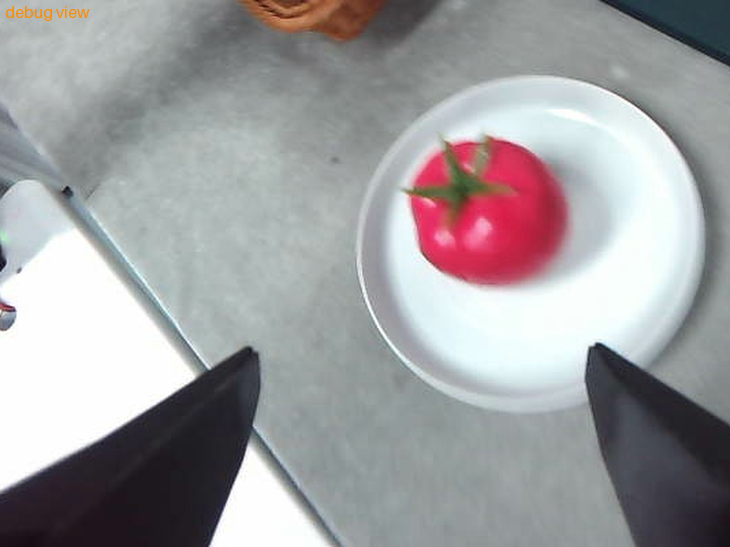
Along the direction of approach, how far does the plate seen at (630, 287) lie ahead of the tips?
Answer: About 0.177 m
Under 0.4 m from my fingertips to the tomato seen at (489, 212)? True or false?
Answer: True
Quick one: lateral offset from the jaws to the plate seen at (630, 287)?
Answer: 0.106 m to the right
